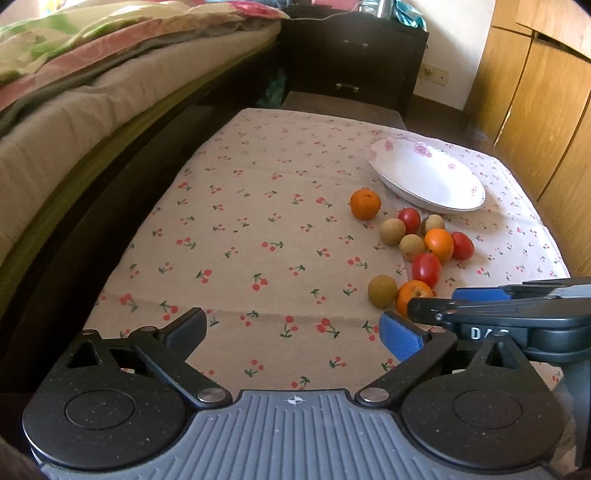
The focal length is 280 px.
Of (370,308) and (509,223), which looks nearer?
(370,308)

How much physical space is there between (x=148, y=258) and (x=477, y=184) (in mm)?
428

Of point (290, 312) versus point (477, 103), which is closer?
point (290, 312)

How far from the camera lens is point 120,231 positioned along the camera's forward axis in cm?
23.5

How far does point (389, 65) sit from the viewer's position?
2.858 ft

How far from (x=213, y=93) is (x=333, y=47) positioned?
2.414 ft

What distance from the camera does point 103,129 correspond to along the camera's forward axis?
0.19 meters

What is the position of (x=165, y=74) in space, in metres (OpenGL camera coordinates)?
(-0.159, 0.215, -0.261)

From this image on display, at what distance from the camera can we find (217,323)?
0.20 meters

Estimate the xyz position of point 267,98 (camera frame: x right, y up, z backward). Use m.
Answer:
(-0.105, 0.565, -0.916)

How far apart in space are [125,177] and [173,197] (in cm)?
6.2

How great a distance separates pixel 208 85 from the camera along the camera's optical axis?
410 millimetres

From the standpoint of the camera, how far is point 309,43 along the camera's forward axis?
84.9cm

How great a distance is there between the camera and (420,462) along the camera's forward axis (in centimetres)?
3.7

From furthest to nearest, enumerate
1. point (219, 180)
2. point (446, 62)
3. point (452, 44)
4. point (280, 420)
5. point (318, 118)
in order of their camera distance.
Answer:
point (446, 62), point (452, 44), point (318, 118), point (219, 180), point (280, 420)

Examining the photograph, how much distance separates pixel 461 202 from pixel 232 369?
35.0cm

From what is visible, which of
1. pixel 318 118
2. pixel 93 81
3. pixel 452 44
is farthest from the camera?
pixel 452 44

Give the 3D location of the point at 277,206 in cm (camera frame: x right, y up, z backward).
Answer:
(-1.9, 4.6, -29.4)

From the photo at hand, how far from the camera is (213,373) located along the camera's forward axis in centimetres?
17.2

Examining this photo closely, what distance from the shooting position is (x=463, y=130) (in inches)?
49.67

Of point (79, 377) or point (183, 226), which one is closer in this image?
point (79, 377)

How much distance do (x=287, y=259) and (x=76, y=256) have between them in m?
0.19

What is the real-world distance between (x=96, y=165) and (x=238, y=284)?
0.610 feet
